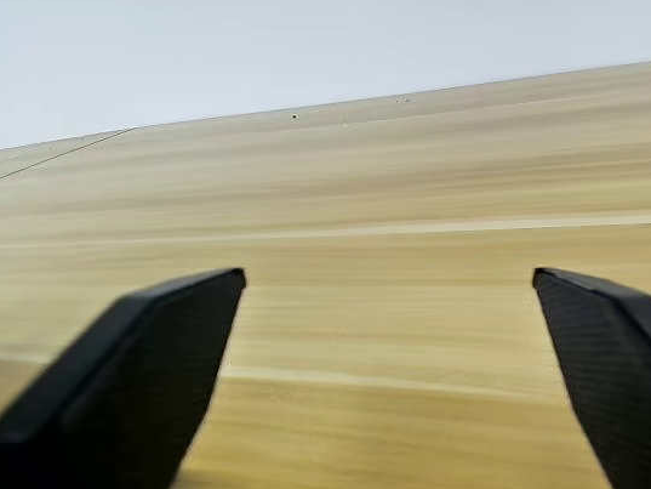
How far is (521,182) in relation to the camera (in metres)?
0.265

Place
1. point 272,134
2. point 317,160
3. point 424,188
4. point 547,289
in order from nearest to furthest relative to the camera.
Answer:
point 547,289
point 424,188
point 317,160
point 272,134

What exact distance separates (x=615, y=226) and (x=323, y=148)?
306mm

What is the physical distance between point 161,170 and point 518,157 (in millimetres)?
407

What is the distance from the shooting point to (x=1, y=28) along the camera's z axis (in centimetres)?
64.6

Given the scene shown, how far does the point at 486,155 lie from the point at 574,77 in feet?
0.922

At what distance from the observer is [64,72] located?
2.227 ft

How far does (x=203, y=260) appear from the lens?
259mm

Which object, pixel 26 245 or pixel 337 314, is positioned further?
pixel 26 245

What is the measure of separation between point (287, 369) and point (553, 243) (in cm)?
15.9

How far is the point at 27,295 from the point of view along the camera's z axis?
26.2cm

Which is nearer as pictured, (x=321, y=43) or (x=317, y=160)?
(x=317, y=160)

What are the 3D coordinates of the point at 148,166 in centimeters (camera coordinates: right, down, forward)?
(-23.4, -10.3, 51.1)

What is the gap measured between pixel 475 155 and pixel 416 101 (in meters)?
0.262

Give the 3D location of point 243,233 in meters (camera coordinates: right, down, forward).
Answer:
(-0.061, -0.008, 0.280)

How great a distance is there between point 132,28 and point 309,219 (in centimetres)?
54.8

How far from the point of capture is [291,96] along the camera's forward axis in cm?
60.3

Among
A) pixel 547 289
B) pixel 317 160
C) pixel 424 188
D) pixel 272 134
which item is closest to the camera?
pixel 547 289

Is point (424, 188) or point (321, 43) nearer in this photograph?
point (424, 188)

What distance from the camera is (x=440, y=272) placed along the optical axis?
0.642ft

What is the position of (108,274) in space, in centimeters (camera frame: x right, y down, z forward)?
(-14.8, 2.1, 26.4)

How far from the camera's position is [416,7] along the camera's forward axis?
0.482 meters

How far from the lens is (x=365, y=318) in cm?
17.7
